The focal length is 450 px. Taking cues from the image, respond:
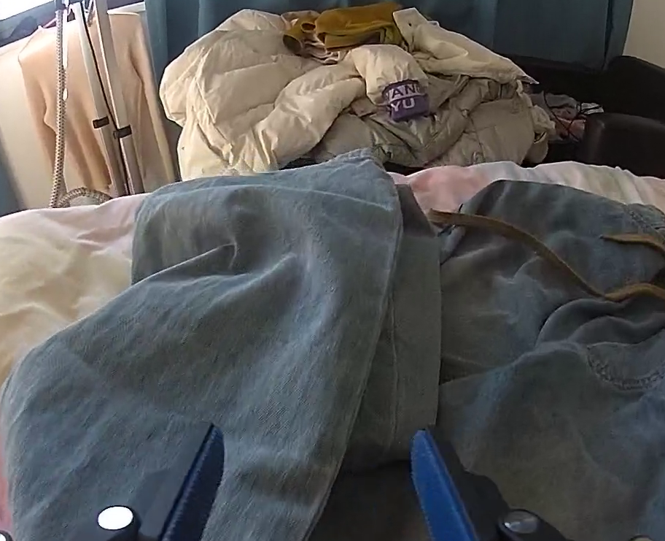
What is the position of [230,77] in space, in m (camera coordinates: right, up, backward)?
(-0.217, 0.426, -0.895)

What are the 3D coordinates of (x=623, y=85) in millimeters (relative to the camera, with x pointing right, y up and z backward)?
(1121, 750, -1355)

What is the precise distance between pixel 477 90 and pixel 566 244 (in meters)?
0.69

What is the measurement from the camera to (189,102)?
2.964 feet

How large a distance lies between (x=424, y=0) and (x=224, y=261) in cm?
135.1

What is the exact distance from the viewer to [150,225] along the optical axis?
0.32 metres

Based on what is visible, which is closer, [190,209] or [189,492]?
[189,492]

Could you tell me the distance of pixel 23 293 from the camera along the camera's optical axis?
0.32 metres

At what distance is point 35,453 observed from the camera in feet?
0.54

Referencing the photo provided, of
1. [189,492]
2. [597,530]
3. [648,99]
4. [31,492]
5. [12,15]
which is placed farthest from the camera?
[648,99]

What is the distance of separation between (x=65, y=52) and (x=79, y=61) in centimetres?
8.2

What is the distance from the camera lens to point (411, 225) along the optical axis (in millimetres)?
359

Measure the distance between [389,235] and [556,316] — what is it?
0.16m

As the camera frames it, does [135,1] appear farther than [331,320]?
Yes

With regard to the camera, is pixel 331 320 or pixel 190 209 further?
pixel 190 209

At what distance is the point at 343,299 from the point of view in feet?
0.76

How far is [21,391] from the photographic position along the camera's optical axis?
0.19 meters

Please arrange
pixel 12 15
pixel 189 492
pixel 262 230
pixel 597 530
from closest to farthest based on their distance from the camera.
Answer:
pixel 189 492, pixel 597 530, pixel 262 230, pixel 12 15

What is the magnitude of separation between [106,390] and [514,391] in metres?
0.23

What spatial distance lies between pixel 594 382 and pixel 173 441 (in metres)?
0.28

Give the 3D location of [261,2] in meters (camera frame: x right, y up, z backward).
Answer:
(-0.200, 0.806, -1.149)

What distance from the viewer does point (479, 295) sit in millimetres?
347

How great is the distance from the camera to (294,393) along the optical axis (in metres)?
0.19
